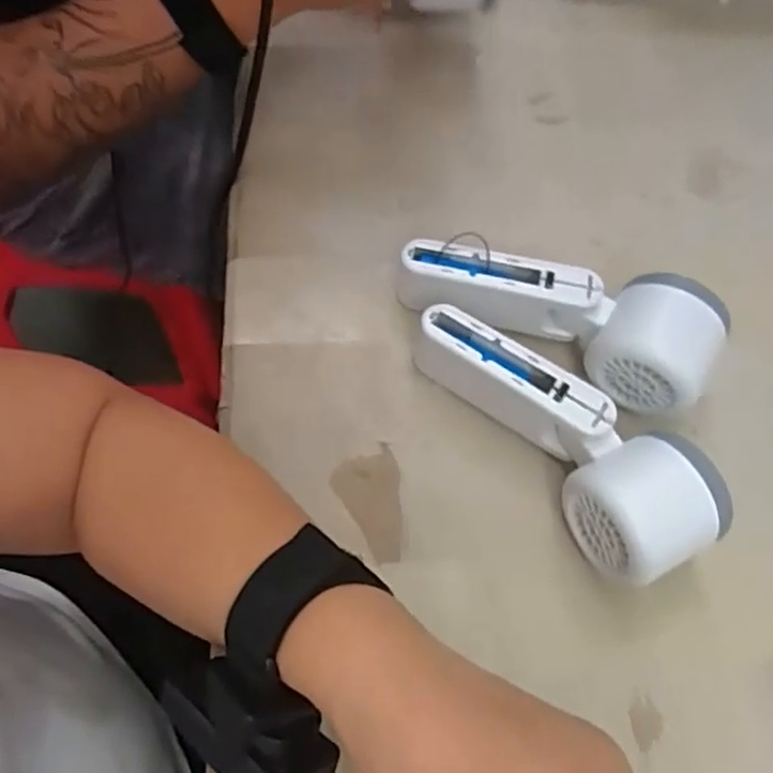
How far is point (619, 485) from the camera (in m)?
0.322
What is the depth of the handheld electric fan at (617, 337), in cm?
37.1
